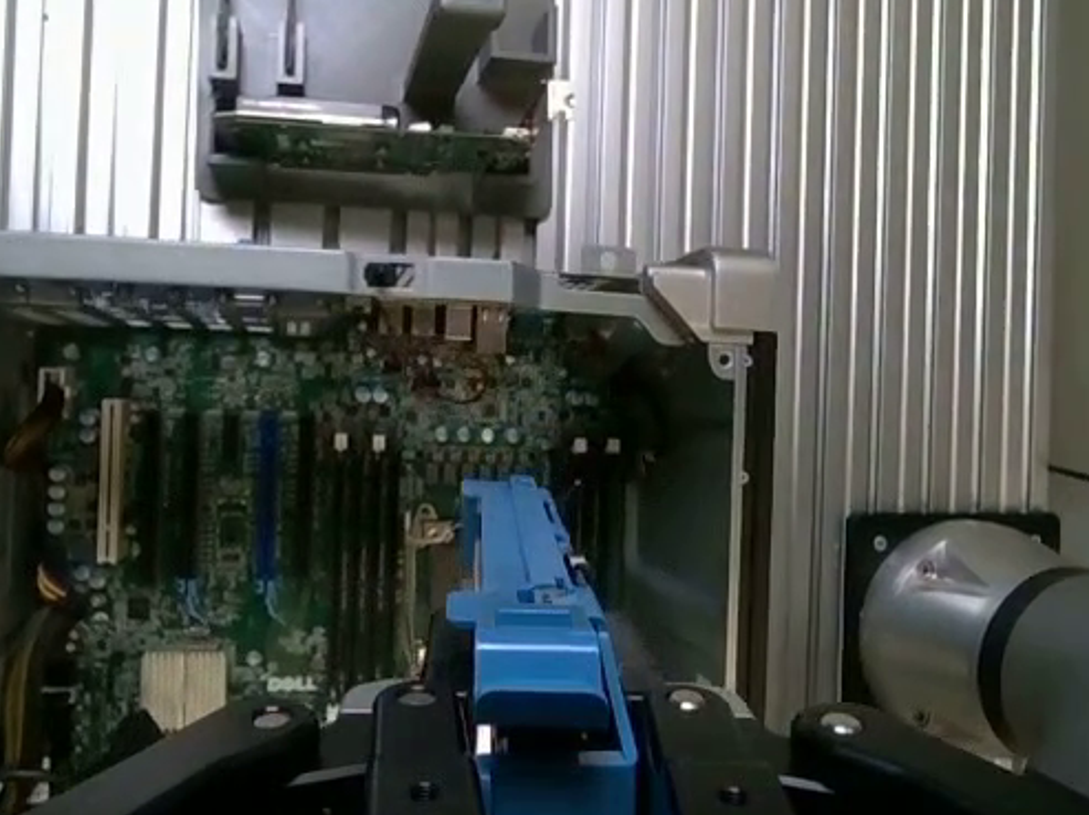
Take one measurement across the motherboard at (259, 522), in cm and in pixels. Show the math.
True size ≈ 31.6 cm
Endpoints: (60, 550), (623, 473)
Apparent size = √((623 − 60)² + (550 − 473)²) = 568 px
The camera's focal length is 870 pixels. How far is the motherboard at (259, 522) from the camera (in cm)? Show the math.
Depth = focal length × true size ÷ apparent size = 870 × 31.6 ÷ 568 = 48.4 cm
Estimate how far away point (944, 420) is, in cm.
59.3
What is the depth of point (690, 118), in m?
0.551
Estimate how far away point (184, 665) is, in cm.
47.1
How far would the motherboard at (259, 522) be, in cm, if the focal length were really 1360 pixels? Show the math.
Depth = focal length × true size ÷ apparent size = 1360 × 31.6 ÷ 568 = 75.7 cm
